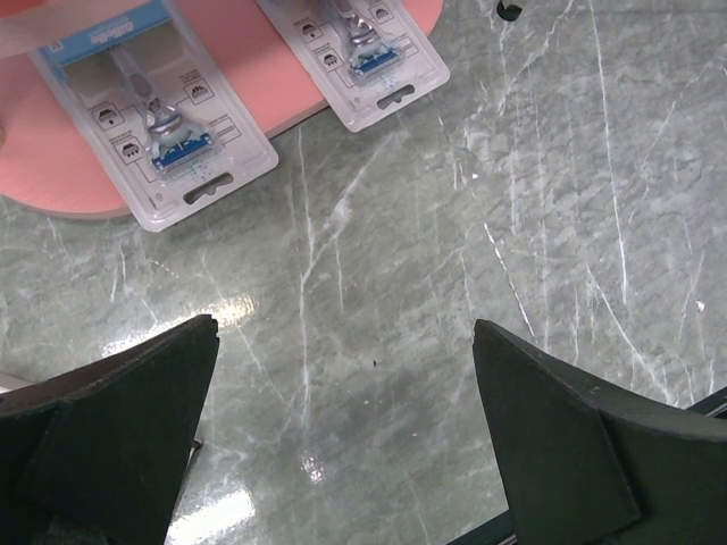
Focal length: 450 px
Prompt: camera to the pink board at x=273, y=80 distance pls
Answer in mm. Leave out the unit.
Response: 331

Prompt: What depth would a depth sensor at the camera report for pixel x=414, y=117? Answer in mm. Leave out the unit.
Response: 382

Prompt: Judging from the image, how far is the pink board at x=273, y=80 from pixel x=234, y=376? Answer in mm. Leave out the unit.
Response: 220

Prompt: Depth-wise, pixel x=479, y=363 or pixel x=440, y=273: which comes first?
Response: pixel x=479, y=363

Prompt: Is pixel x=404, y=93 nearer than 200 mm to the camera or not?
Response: No.

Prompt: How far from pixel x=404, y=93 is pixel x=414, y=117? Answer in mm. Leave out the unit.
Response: 34

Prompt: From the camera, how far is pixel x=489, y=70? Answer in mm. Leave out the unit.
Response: 407

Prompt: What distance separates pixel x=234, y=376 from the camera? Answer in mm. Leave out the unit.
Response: 315

